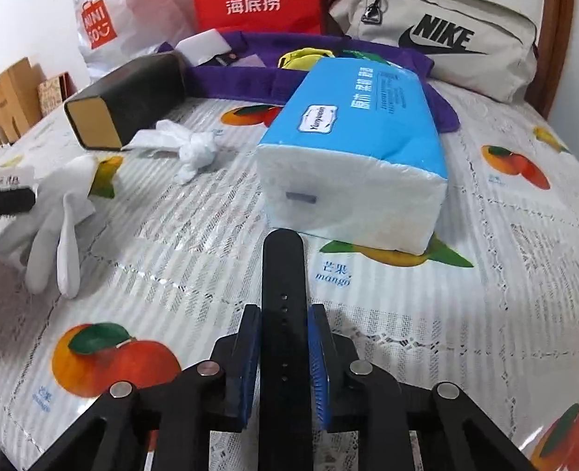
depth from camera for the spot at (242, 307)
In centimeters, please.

~13.0 centimeters

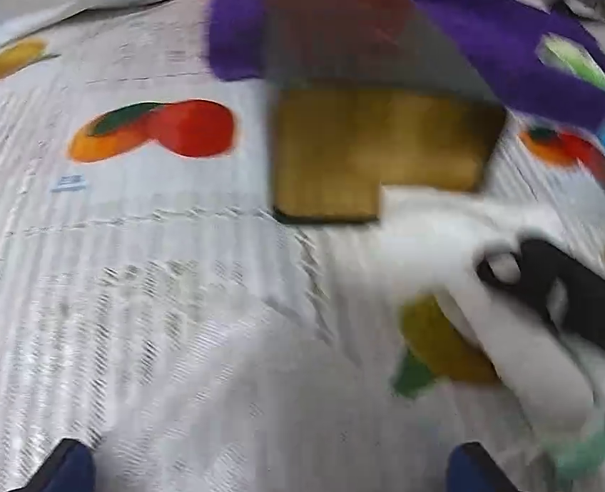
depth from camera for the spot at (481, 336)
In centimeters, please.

~12.2 centimeters

